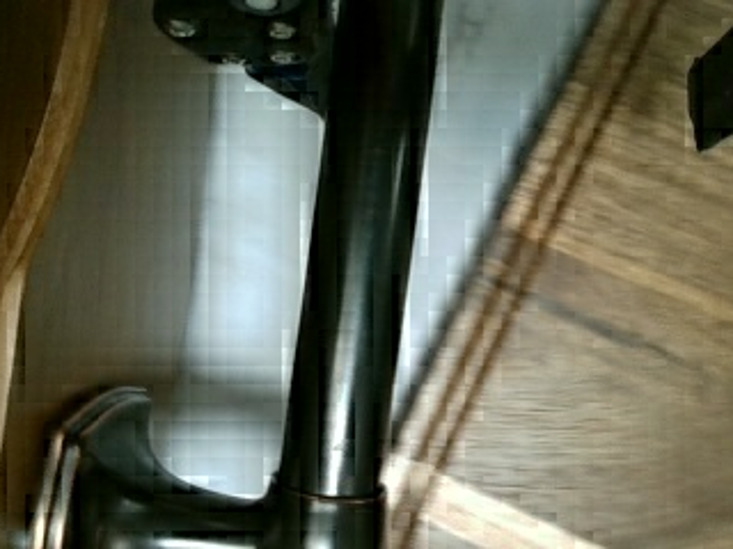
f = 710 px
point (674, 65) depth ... 20.4 centimetres
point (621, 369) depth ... 20.4 centimetres
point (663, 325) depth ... 20.4 centimetres
